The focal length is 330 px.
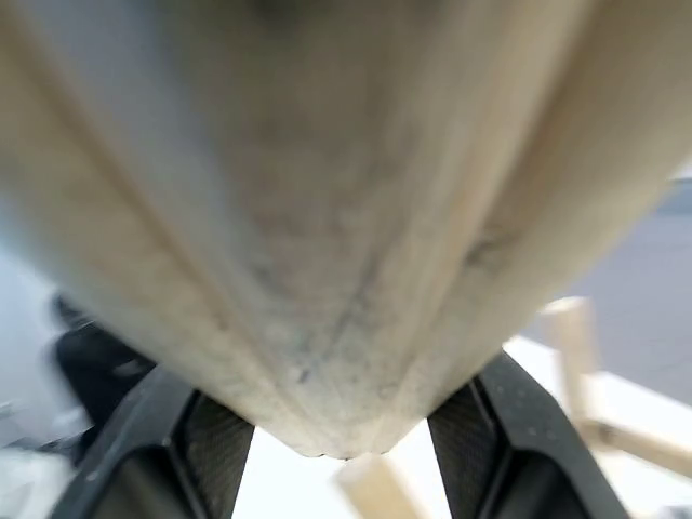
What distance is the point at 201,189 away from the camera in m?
0.039

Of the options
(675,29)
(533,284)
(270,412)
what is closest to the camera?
(675,29)

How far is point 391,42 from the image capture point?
0.030 metres

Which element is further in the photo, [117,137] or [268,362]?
[268,362]

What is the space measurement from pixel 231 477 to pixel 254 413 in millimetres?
14

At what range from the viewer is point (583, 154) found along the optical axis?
0.122 ft

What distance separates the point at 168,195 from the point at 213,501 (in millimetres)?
59

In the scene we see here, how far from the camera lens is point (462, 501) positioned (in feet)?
0.218

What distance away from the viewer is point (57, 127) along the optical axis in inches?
1.36

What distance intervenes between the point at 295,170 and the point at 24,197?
0.101ft

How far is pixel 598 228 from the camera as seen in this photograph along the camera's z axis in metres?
0.043

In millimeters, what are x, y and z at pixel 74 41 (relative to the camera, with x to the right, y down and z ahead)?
(-25, -22, 30)

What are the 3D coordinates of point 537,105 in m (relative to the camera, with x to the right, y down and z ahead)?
(0.020, -0.018, 0.035)

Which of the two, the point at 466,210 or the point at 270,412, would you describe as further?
the point at 270,412

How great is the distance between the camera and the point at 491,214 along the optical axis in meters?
0.043

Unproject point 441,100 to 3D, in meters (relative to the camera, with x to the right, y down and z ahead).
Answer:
(0.010, -0.018, 0.034)

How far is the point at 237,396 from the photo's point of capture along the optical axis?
6.6 cm

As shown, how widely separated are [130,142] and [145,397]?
4.8cm

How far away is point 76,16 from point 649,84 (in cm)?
5.6

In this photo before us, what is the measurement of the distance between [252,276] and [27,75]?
31 millimetres

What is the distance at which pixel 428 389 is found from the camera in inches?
2.65

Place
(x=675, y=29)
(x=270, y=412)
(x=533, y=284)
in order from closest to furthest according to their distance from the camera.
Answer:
(x=675, y=29) < (x=533, y=284) < (x=270, y=412)

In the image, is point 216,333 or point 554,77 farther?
point 216,333
